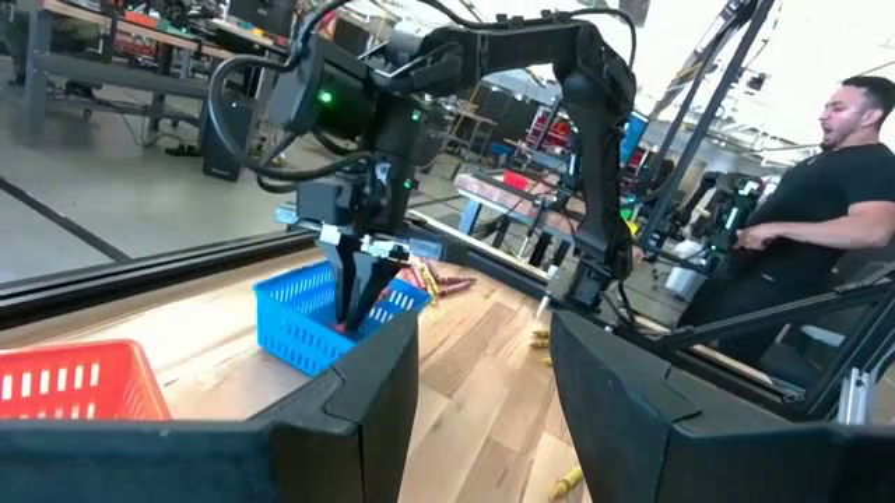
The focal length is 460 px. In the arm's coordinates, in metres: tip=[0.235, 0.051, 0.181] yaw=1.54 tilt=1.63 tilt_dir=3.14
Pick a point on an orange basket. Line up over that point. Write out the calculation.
Orange basket: pixel (70, 382)
Going straight down, the gripper lands: below the image
Gap right in the image ≈ -0.176 m
Gap up in the image ≈ 0.114 m
Image right, in the arm's axes = (cos(yaw), sin(yaw)) = (cos(1.54), sin(1.54)) = (0.031, 1.000)
Image up, in the arm's axes = (-sin(yaw), cos(yaw)) = (-1.000, 0.031)
Move = gap right × image right + gap up × image up = -0.176 × (0.031, 1.000) + 0.114 × (-1.000, 0.031) = (-0.119, -0.172) m
Goal = tip + move = (0.235, 0.051) + (-0.119, -0.172) = (0.116, -0.121) m
Distance to move = √((-0.119)² + (-0.172)²) = 0.209 m
Lined up already (within 0.02 m)? 0.209 ≥ 0.02, so no
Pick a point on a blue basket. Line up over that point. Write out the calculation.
Blue basket: pixel (299, 337)
Going straight down, the gripper lands: below the image
Gap right in the image ≈ -0.084 m
Gap up in the image ≈ 0.226 m
Image right, in the arm's axes = (cos(yaw), sin(yaw)) = (cos(1.54), sin(1.54)) = (0.031, 1.000)
Image up, in the arm's axes = (-sin(yaw), cos(yaw)) = (-1.000, 0.031)
Move = gap right × image right + gap up × image up = -0.084 × (0.031, 1.000) + 0.226 × (-1.000, 0.031) = (-0.229, -0.077) m
Goal = tip + move = (0.235, 0.051) + (-0.229, -0.077) = (0.006, -0.026) m
Distance to move = √((-0.229)² + (-0.077)²) = 0.242 m
Lined up already (within 0.02 m)? 0.242 ≥ 0.02, so no
